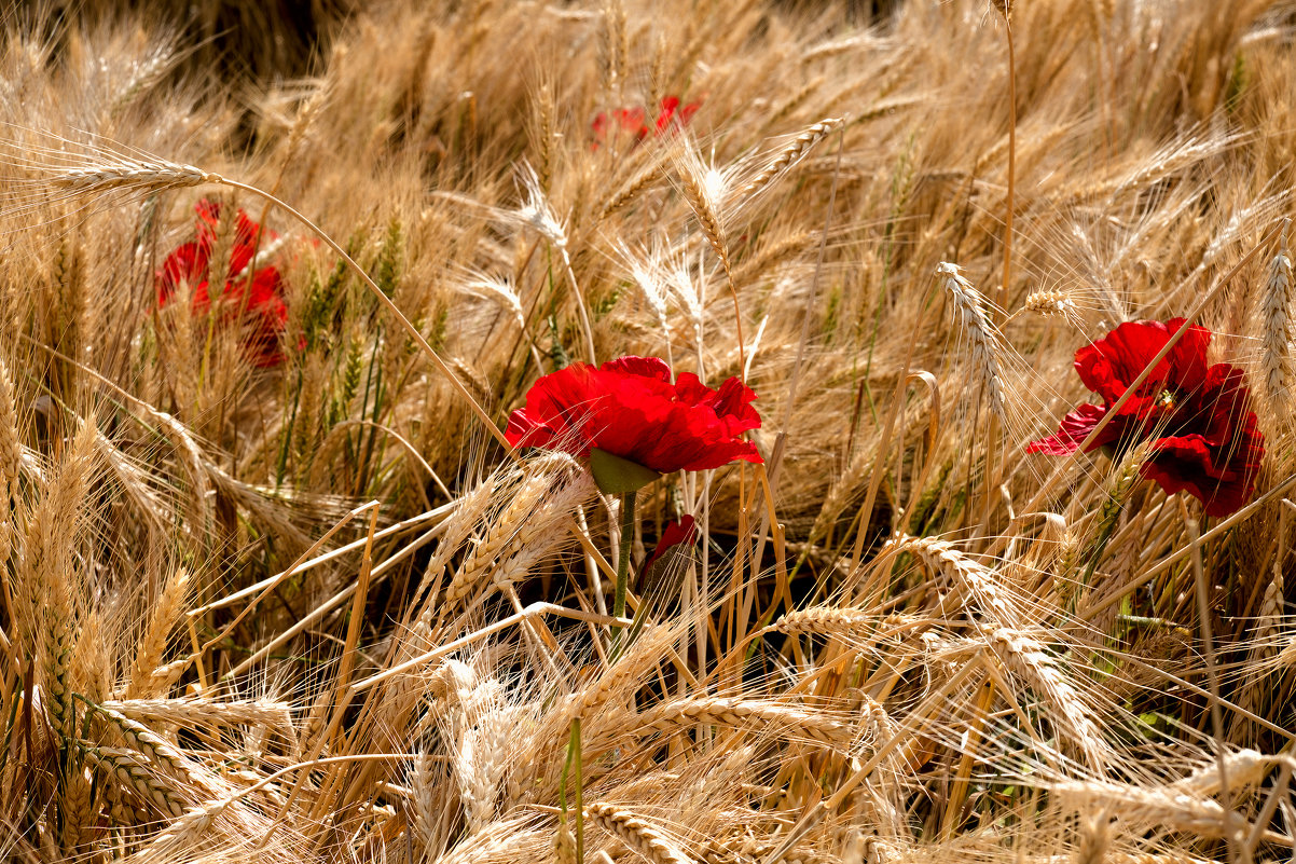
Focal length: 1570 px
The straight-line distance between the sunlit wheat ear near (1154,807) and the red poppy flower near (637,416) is 23 cm.
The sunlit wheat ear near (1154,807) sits 48 cm from the camera.
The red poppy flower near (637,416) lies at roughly 60 cm from the camera.
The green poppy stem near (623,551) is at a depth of 63 cm.
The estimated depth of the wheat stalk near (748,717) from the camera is 58 cm.
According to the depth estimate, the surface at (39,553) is 61 cm from the camera.
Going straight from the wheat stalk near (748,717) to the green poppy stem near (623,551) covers 9 cm.
